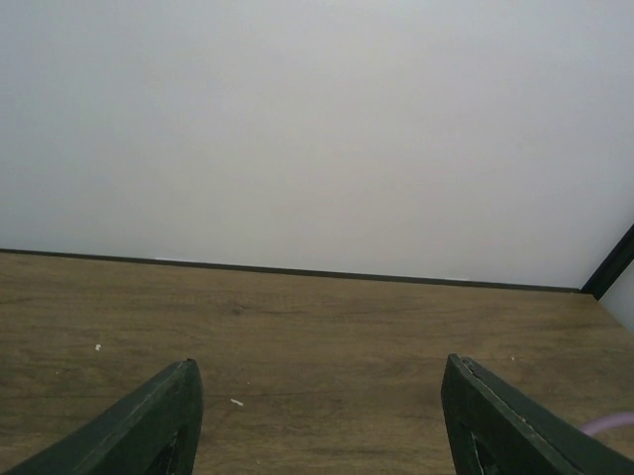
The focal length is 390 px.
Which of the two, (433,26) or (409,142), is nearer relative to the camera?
(433,26)

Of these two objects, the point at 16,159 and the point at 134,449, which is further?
the point at 16,159

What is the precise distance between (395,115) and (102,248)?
50.2 cm

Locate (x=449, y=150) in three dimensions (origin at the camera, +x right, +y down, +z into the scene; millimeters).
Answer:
(203, -143, 613)

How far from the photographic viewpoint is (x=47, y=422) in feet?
1.261

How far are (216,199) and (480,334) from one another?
479 mm

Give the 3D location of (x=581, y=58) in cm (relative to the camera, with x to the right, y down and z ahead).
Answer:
(37.8, -26.5, 55.7)

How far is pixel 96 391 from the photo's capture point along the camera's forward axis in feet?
1.381

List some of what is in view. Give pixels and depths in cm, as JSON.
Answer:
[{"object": "tabletop", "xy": [327, 317], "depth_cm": 59.5}]

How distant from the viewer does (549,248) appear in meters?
0.776

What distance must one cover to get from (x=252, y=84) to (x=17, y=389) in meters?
0.442

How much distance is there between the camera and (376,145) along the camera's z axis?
589 mm

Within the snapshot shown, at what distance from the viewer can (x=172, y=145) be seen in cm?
54.1

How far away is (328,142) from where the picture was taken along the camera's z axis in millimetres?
574

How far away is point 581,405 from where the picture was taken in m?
0.553

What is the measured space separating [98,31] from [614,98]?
738 millimetres

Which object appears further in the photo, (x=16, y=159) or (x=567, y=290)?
(x=567, y=290)

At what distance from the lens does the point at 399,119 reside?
569mm
